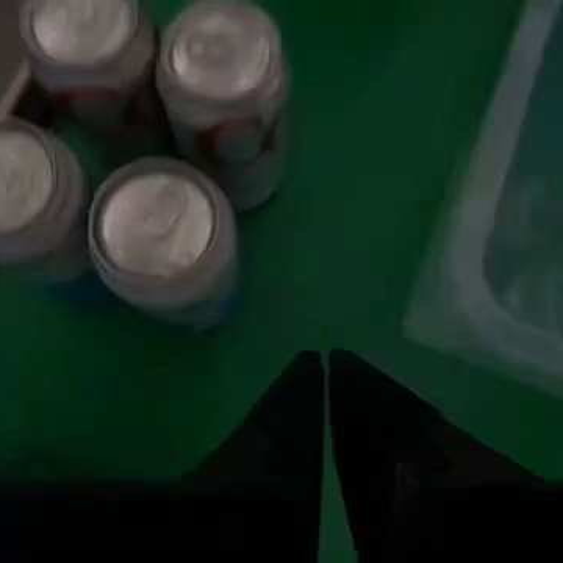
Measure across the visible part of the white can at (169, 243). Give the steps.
True span ≈ 6.2 cm
Edge pixels: (89, 243), (235, 243)
Apparent span = 235 - 89 = 146 px
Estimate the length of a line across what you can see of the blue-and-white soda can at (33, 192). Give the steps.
True span ≈ 6.0 cm
Edge pixels: (1, 264), (58, 139)
Apparent span = √((58 - 1)² + (264 - 139)²) = 137 px
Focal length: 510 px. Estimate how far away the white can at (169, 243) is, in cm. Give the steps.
Depth = focal length · true span / apparent span = 510 · 6.2 / 146 = 21.7 cm
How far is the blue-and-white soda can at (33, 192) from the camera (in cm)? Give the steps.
Depth = focal length · true span / apparent span = 510 · 6.0 / 137 = 22.3 cm
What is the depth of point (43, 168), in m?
0.22
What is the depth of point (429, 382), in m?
0.33
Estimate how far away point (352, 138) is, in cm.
35.8
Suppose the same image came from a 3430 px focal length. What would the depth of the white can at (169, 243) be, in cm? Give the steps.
Depth = focal length · true span / apparent span = 3430 · 6.2 / 146 = 145.7 cm
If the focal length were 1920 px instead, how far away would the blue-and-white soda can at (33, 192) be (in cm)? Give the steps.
Depth = focal length · true span / apparent span = 1920 · 6.0 / 137 = 84.1 cm
